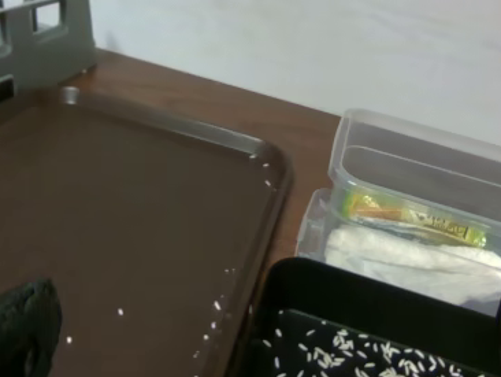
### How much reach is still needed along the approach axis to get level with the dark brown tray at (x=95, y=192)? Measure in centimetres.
about 25.3 centimetres

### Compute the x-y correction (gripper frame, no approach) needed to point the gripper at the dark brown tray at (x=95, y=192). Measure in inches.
5.9 inches left, 4.5 inches down

